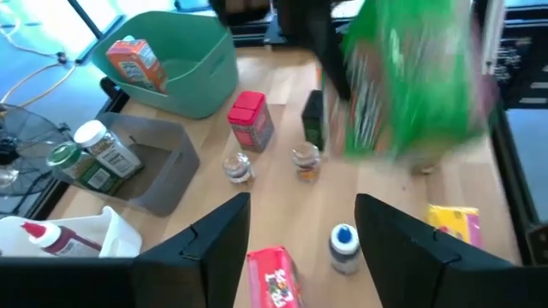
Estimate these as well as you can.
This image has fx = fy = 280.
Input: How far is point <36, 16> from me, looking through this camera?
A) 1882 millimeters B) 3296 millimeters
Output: B
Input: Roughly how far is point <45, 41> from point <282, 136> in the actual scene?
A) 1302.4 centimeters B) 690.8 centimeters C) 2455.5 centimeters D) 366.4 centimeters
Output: D
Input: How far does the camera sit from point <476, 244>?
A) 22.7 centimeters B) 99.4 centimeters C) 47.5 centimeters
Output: A
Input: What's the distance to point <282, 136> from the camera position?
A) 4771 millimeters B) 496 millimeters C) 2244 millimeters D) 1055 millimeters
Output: B
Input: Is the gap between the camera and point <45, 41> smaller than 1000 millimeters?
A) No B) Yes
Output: A
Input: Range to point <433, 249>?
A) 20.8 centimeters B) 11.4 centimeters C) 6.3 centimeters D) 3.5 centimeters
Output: C
